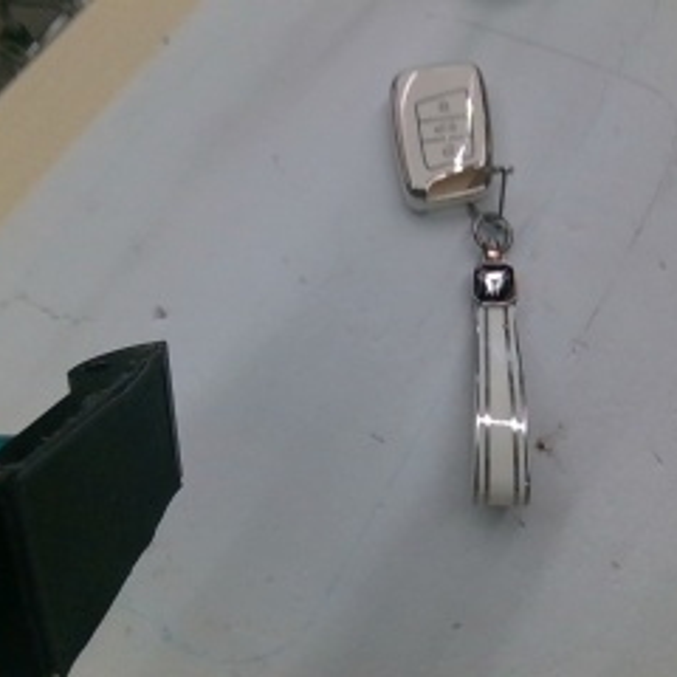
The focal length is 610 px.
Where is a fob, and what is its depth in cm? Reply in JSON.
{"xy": [438, 91], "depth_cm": 25.8}
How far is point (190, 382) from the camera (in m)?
0.232
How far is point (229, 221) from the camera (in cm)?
25.8
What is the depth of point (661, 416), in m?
0.212
